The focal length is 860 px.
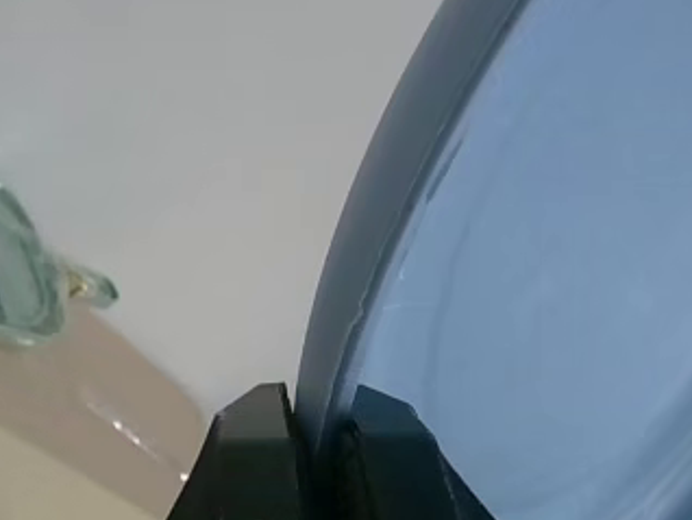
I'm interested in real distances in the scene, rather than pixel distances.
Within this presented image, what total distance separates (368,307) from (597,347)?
0.297ft

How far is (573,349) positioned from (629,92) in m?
0.047

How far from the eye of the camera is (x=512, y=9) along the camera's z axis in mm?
72

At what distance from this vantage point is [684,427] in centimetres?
19.6

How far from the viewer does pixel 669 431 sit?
7.66 inches

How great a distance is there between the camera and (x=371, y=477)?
0.240ft

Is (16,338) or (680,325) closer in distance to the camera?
(680,325)

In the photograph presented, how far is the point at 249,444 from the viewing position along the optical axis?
77 mm

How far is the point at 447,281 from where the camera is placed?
0.117m

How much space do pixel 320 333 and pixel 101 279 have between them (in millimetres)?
728

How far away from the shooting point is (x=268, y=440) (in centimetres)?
7.7

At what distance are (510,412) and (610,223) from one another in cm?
3.5

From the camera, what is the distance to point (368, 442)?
0.077 metres

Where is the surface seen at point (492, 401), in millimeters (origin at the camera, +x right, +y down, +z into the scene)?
(23, 23, 141)

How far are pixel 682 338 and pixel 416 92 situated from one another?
0.412 ft

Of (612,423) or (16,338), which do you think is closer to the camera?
(612,423)

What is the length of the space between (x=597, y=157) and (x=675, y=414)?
9.1cm

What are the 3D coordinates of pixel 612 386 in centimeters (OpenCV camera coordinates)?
(5.1, 2.5, 17.2)

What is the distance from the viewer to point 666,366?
7.30 inches

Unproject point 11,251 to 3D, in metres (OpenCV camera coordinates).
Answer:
(-0.255, -0.008, 0.630)
